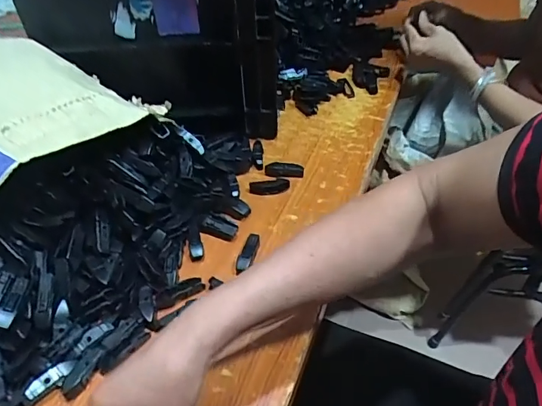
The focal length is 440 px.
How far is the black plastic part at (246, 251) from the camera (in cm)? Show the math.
Edge pixels: (258, 234), (238, 274)
Actual span ≈ 5.1 cm
Span in pixels = sqrt((258 - 238)^2 + (274 - 234)^2) = 45 px
Depth = focal length * actual span / span in pixels = 440 * 5.1 / 45 = 49.9 cm
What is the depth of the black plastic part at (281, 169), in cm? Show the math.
Edge pixels: (264, 169), (304, 170)
Actual span ≈ 5.5 cm
Span in pixels = sqrt((304 - 264)^2 + (170 - 169)^2) = 40 px
Depth = focal length * actual span / span in pixels = 440 * 5.5 / 40 = 60.5 cm
